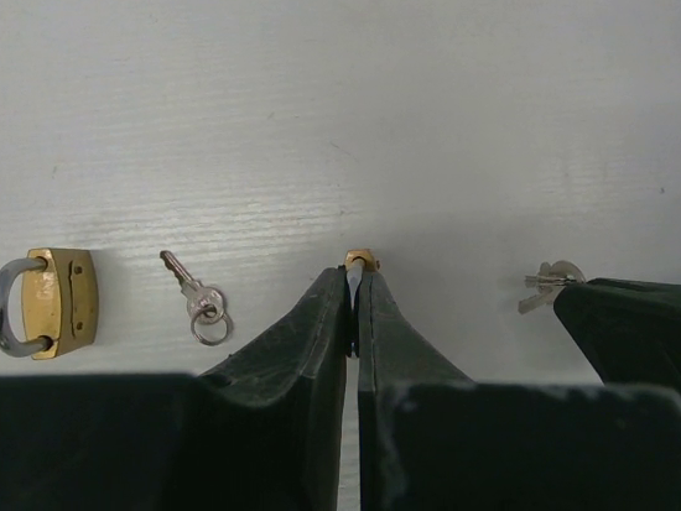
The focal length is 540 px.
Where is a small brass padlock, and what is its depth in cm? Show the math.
Pixel: (60, 285)
Edges: (43, 249), (43, 358)
Size in the image = 358 - 249 = 109 px
Physical size: about 3.6 cm
Distance = focal length * physical size / size in the image = 540 * 3.6 / 109 = 17.8 cm
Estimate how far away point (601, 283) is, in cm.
17.5
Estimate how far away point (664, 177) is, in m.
0.238
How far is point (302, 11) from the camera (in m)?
0.225
